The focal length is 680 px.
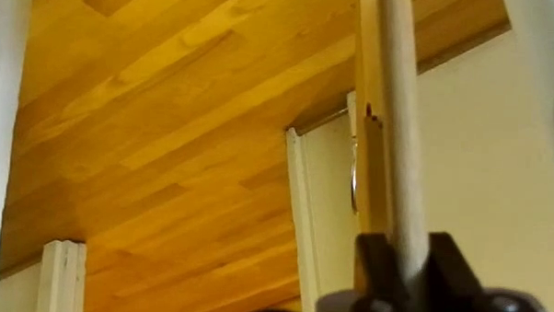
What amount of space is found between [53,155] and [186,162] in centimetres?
30.7

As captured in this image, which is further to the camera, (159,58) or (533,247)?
(159,58)

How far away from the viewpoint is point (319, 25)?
1276 mm

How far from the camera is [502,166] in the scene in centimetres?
121.0

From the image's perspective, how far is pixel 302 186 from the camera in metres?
1.491

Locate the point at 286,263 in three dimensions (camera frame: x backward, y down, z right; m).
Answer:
(-2.150, 0.347, 0.031)

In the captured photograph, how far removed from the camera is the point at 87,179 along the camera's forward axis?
1.685m

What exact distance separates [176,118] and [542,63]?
4.309 feet

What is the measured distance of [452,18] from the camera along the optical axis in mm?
1277

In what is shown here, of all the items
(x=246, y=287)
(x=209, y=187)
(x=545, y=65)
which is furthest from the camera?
(x=246, y=287)

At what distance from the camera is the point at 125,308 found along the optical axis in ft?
7.899

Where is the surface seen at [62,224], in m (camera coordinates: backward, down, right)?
(-1.870, 0.190, -0.594)

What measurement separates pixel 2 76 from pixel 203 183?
1.106 metres

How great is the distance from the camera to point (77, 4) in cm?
120.4

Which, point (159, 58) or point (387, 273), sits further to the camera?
point (159, 58)

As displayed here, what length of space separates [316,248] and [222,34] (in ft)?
1.568

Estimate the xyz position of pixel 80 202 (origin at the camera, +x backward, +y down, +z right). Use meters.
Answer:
(-1.778, 0.125, -0.516)

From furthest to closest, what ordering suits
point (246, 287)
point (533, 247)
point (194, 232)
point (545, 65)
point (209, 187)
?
point (246, 287) > point (194, 232) > point (209, 187) > point (533, 247) > point (545, 65)

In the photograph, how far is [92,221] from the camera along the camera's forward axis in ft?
6.088

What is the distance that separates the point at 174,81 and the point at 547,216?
757mm

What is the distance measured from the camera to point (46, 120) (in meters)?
1.475

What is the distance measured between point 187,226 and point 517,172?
39.67 inches

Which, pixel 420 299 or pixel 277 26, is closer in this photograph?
pixel 420 299
